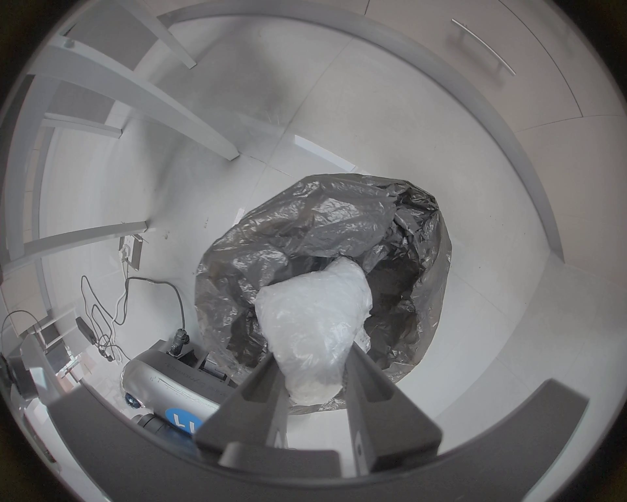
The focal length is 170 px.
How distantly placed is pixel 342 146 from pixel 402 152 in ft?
0.46

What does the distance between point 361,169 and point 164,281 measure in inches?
23.29

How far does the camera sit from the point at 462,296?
406mm

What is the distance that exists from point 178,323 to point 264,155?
528mm

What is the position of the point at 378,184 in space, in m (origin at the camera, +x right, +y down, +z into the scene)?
(0.044, -0.045, 0.107)

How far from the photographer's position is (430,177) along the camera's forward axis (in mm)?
338

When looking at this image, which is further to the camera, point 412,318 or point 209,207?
point 209,207

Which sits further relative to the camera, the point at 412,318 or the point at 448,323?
the point at 448,323

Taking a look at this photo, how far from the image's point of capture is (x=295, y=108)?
0.31 m

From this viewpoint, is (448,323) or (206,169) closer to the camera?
(206,169)

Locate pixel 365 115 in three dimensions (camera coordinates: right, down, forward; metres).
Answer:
(0.117, -0.304, 0.310)

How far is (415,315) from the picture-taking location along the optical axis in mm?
136

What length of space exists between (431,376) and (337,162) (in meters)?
0.80

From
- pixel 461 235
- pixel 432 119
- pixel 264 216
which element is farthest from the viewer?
pixel 461 235

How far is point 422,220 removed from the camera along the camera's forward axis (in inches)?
4.44

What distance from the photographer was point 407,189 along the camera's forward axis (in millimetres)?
112

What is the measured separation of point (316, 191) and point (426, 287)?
0.12m

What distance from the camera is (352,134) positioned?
1.051 feet

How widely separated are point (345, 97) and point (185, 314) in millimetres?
698

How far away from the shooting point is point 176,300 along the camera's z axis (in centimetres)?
39.1

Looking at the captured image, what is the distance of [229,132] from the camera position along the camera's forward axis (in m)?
0.31

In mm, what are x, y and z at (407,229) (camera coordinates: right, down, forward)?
(66, -15, 109)

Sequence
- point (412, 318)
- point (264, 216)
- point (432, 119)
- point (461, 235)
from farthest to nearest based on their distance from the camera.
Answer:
point (461, 235), point (432, 119), point (412, 318), point (264, 216)
